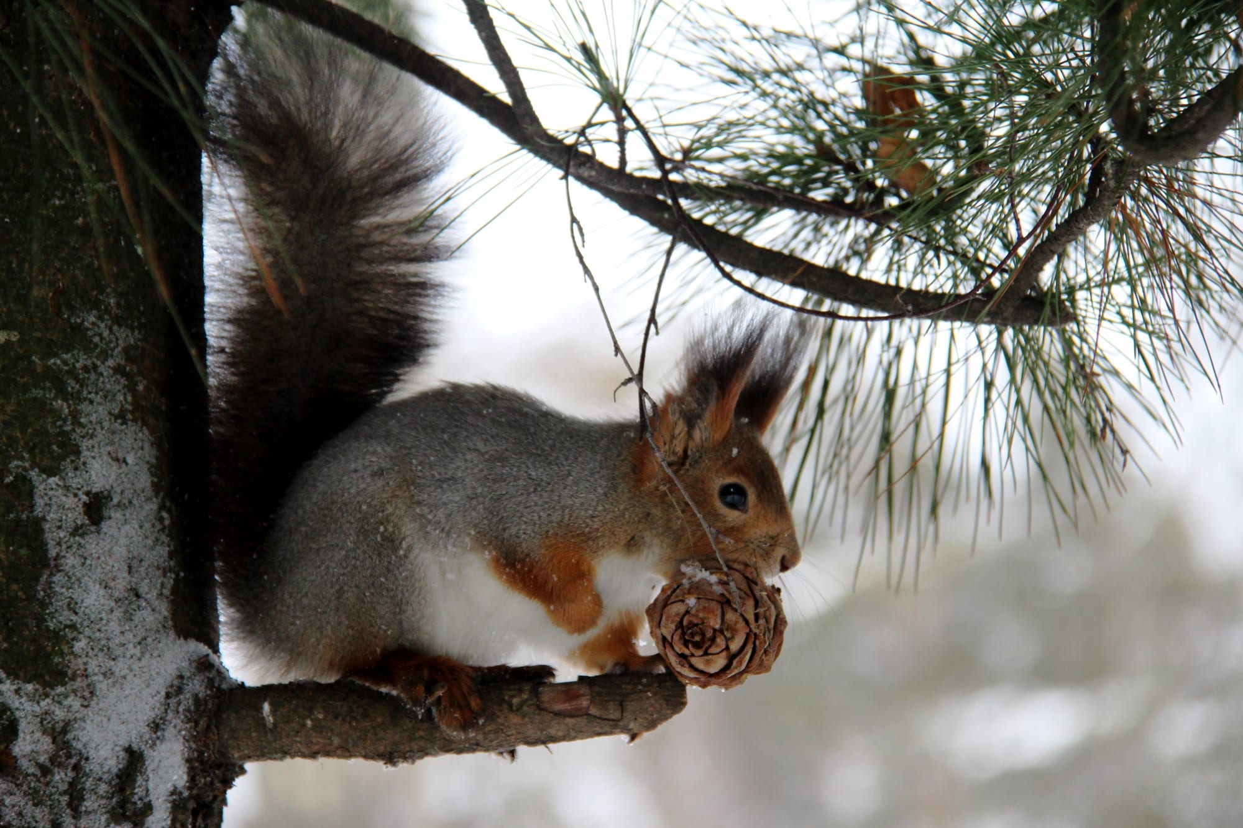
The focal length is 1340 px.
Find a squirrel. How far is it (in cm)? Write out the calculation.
Location: (436, 463)
Edge pixels: (212, 80), (625, 666)
Span in pixels = √((625 - 212)² + (666 - 80)²) = 717 px
Actual span ≈ 24.5 cm
Distance from the camera = focal length × actual span / span in pixels = 1340 × 24.5 / 717 = 45.8 cm
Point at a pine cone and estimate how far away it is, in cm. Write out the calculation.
Location: (717, 625)
Edge pixels: (647, 623), (784, 627)
Span in pixels = √((784 - 647)² + (627 - 623)²) = 137 px
Actual span ≈ 4.1 cm
Distance from the camera = focal length × actual span / span in pixels = 1340 × 4.1 / 137 = 40.1 cm
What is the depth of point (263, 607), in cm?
45.3
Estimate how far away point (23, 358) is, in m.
0.363
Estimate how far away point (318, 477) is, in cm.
45.0
